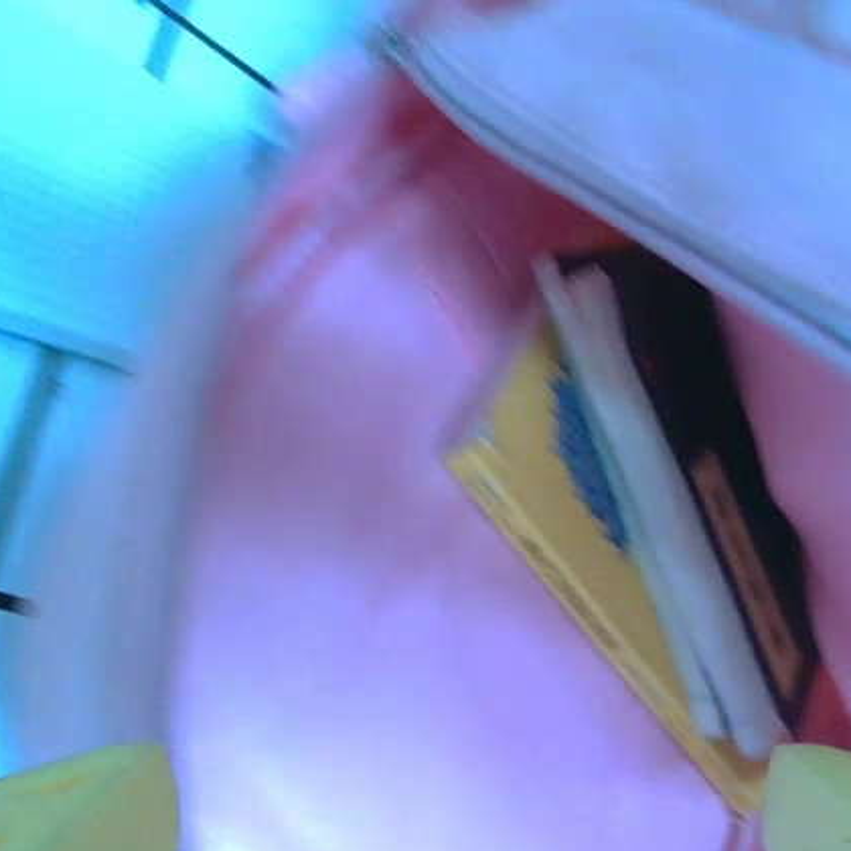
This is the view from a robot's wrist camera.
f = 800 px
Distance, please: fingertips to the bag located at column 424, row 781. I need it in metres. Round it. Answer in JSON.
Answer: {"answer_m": 0.15}
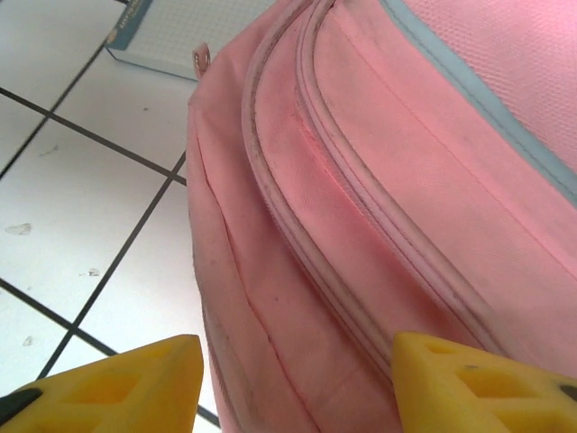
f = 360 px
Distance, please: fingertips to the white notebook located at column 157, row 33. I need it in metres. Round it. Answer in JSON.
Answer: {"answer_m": 0.23}
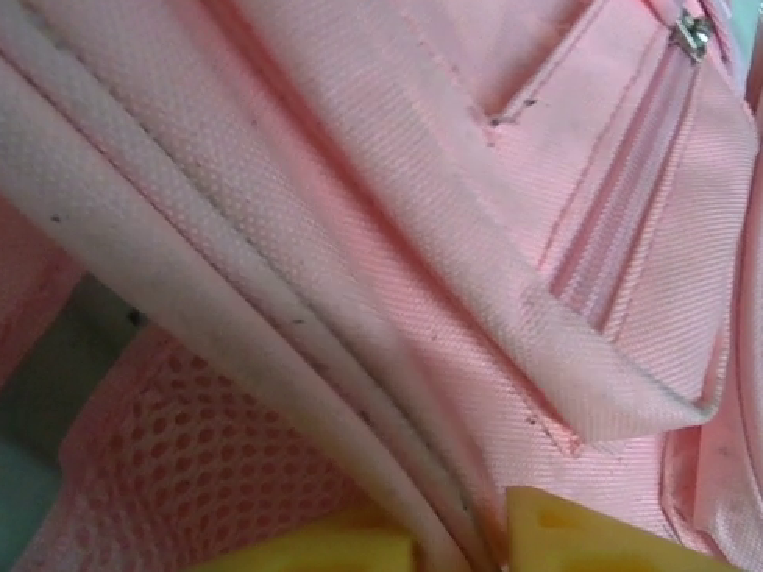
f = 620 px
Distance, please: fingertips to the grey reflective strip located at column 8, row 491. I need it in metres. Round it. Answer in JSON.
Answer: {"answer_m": 0.06}
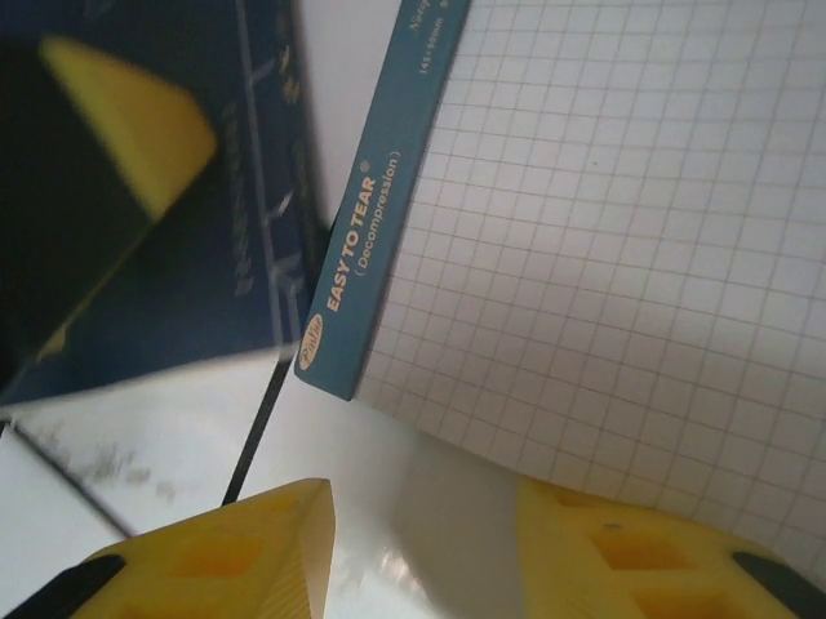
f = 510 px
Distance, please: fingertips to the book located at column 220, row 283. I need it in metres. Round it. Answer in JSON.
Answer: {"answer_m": 0.08}
